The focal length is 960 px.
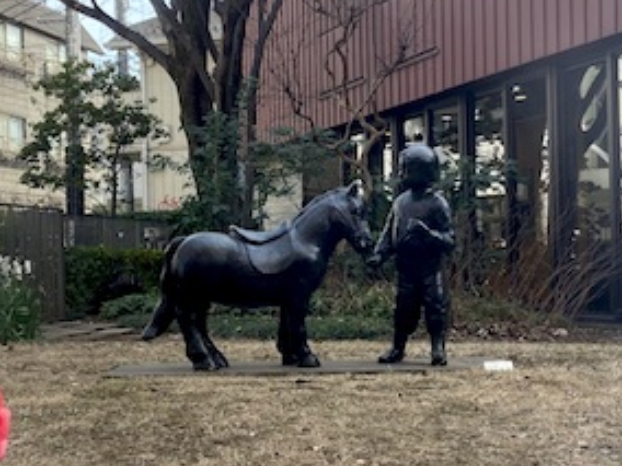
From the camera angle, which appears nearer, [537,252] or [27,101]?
[537,252]

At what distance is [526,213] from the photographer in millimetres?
10852

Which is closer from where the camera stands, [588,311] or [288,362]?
[288,362]

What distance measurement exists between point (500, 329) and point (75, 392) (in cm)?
408

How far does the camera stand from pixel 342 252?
10.2 meters

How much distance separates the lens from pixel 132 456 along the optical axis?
3.89 m

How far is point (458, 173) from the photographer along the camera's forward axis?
1030cm

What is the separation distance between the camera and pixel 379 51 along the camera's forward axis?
14214mm

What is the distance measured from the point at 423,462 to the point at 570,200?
7.12m

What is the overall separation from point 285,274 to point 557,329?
11.9 feet

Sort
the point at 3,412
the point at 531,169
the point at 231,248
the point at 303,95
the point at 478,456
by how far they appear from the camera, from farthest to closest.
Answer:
the point at 303,95 > the point at 531,169 > the point at 231,248 > the point at 478,456 > the point at 3,412

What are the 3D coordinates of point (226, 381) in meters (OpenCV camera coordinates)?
(-0.48, 0.84, 5.45)

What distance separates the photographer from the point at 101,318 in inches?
448

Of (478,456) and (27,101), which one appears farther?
(27,101)

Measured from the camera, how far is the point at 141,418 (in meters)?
4.51

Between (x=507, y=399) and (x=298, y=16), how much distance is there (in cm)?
1352

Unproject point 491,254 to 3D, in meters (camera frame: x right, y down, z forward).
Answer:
(1.83, 0.22, 9.71)

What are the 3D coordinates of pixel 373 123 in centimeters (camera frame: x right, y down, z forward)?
(98, -170, 1506)

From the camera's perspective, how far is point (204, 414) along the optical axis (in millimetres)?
4553

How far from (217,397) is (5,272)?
5565mm

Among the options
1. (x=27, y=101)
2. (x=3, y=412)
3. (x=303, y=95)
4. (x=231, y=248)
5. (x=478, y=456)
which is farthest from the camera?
(x=27, y=101)

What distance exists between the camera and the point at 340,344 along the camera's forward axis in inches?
302

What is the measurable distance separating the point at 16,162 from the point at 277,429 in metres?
27.6
